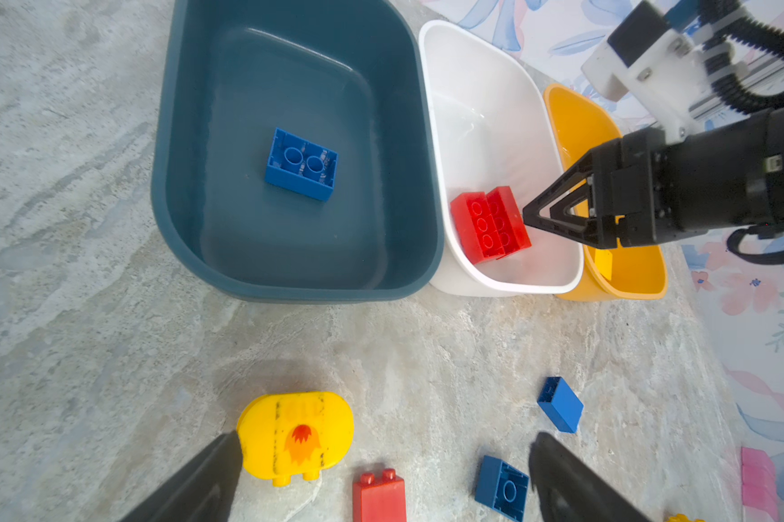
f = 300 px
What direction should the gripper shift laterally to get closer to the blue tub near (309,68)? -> left
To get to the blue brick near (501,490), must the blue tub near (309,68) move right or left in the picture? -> right
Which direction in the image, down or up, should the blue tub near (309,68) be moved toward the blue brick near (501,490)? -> down
